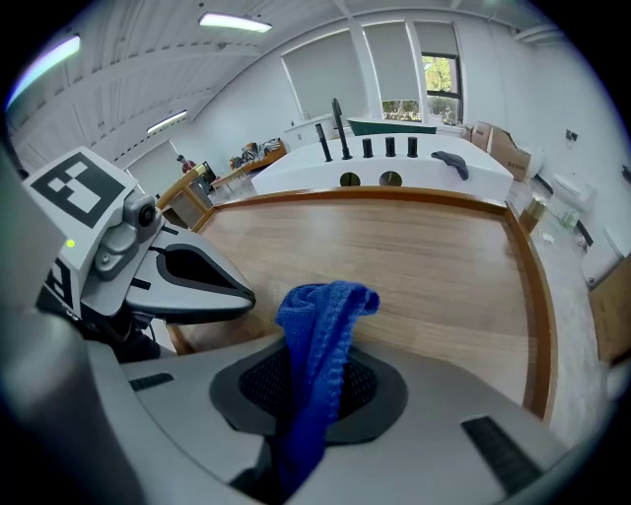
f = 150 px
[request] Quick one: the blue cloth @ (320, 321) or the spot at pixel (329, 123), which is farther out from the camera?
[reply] spot at pixel (329, 123)
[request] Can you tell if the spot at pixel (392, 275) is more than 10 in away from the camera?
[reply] No.
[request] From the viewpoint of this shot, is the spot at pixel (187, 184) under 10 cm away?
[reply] No.
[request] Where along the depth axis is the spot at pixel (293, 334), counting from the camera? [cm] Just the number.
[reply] 8.2
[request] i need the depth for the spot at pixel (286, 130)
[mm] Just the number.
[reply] 2697
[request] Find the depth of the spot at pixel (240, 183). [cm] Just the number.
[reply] 351.8
